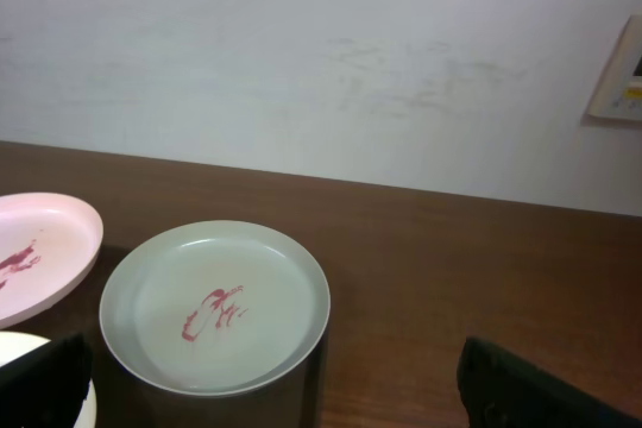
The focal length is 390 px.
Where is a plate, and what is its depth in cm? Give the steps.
Position in the image: (216, 301)
Opposite edges: (100, 309), (328, 309)
Apparent size = 328 - 100 = 228 px
Physical size: about 18.5 cm
Distance from the camera = focal length * physical size / apparent size = 390 * 18.5 / 228 = 31.6 cm
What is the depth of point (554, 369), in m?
0.313
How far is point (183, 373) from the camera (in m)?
0.283
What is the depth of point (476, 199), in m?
0.594
